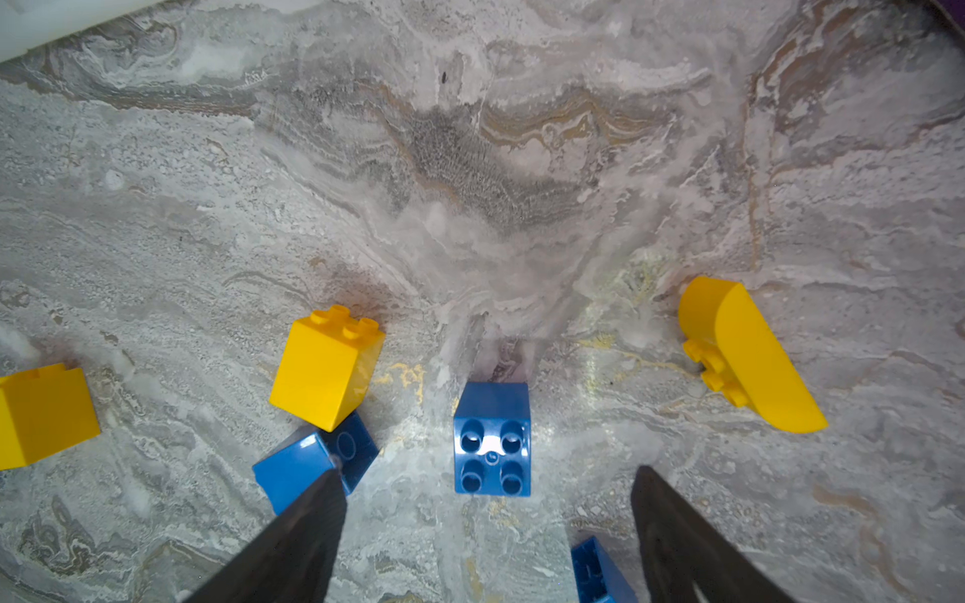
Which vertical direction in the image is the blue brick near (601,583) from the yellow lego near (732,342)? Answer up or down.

Down

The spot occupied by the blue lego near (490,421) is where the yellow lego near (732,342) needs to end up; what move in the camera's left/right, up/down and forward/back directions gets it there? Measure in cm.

9.3 cm left, then 3.1 cm down, then 0.6 cm forward

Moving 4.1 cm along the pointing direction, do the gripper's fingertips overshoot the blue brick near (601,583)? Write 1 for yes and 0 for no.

1

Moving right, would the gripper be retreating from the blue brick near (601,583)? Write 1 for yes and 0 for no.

0

